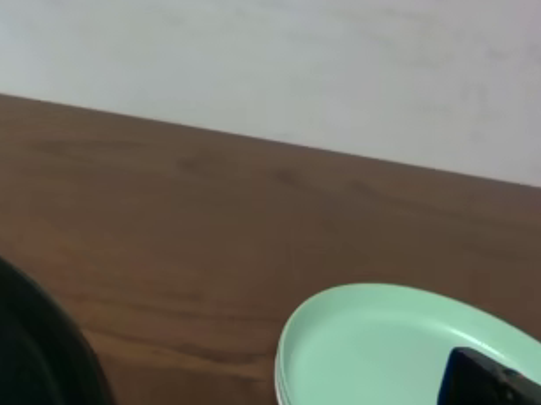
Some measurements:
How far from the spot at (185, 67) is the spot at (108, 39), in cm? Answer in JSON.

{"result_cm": 8.4}

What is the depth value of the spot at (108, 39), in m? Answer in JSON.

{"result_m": 0.557}

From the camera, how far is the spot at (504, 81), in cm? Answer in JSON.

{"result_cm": 62.2}

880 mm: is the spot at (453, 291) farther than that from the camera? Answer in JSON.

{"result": false}

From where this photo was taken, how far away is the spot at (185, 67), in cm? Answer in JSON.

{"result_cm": 57.9}

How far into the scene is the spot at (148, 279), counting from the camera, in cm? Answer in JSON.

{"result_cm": 38.8}

